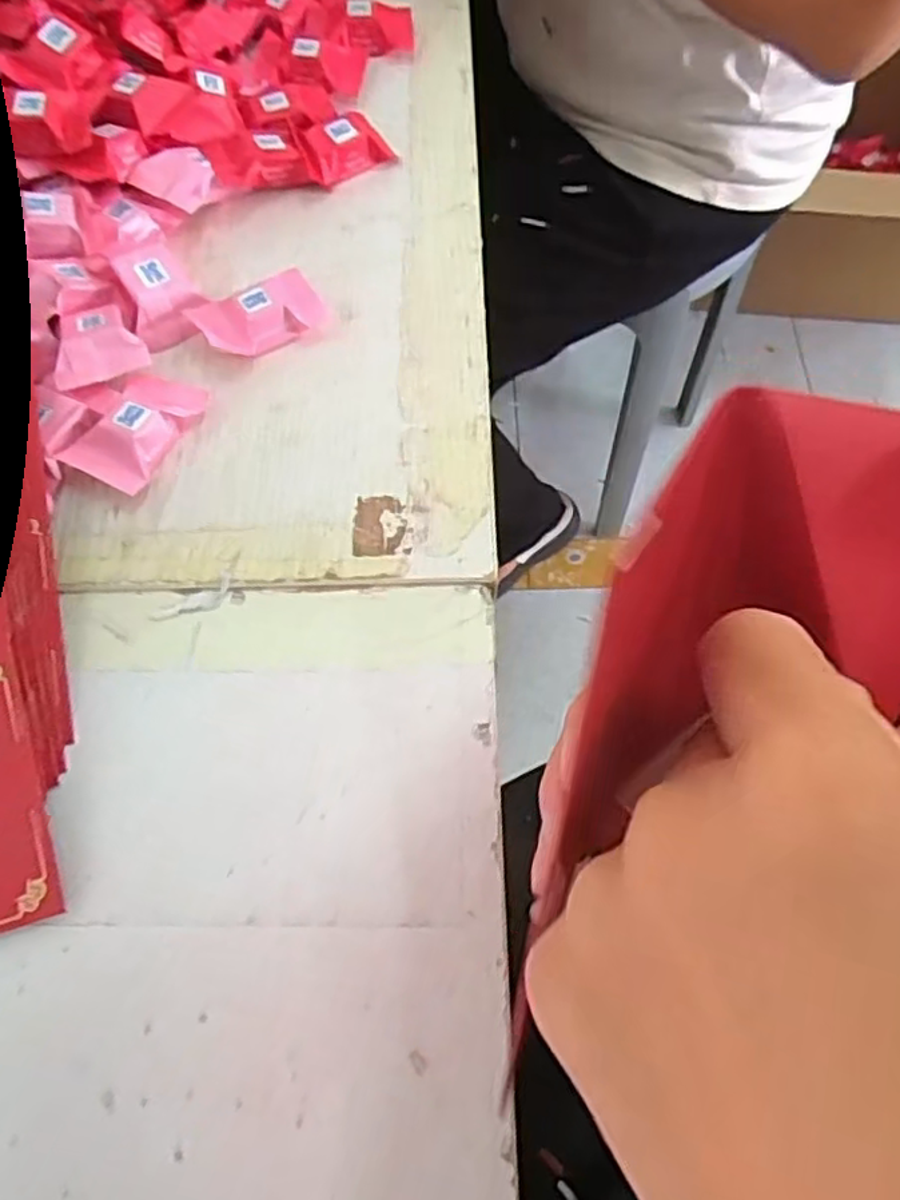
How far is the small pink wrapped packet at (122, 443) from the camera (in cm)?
31.3
